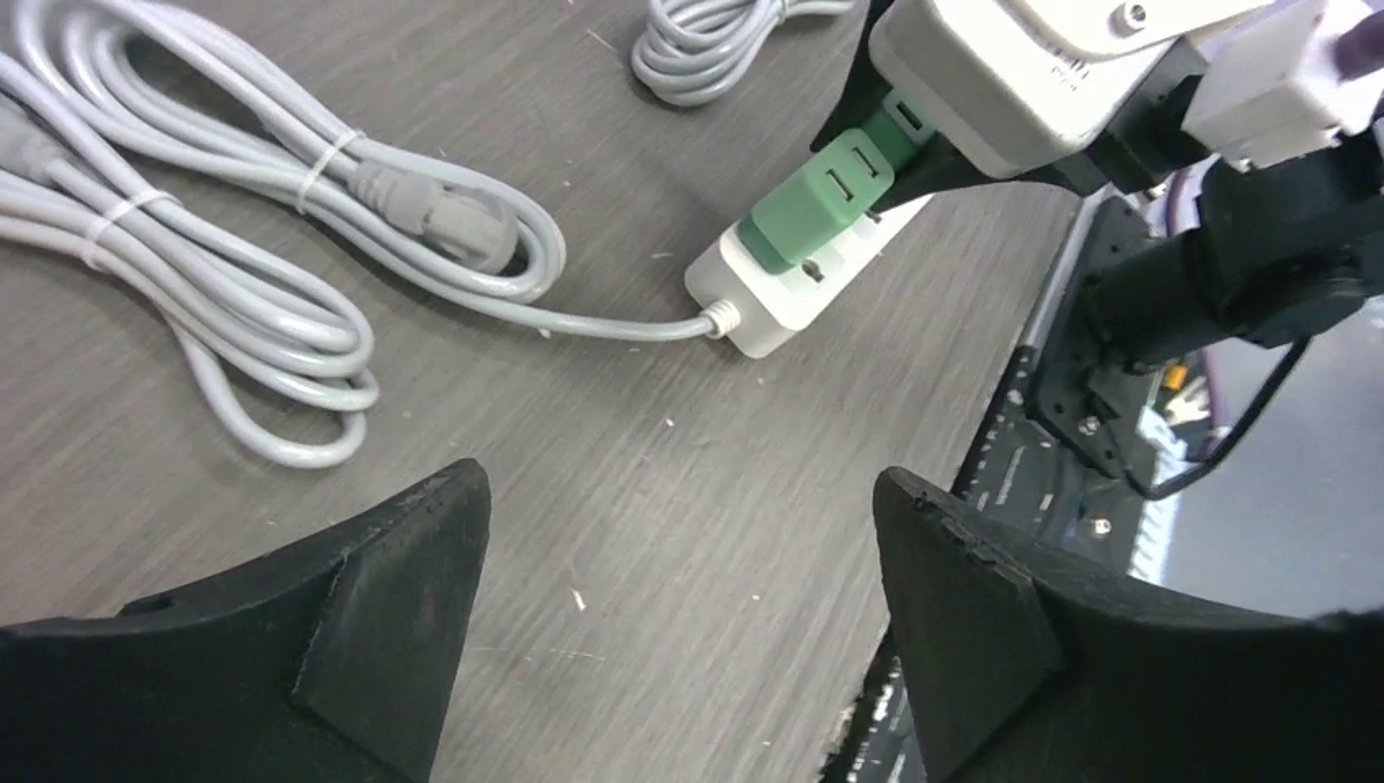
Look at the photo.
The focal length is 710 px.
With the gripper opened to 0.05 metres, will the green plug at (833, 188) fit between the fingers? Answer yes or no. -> Yes.
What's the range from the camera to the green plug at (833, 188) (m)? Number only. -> 0.246
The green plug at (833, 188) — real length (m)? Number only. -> 0.058
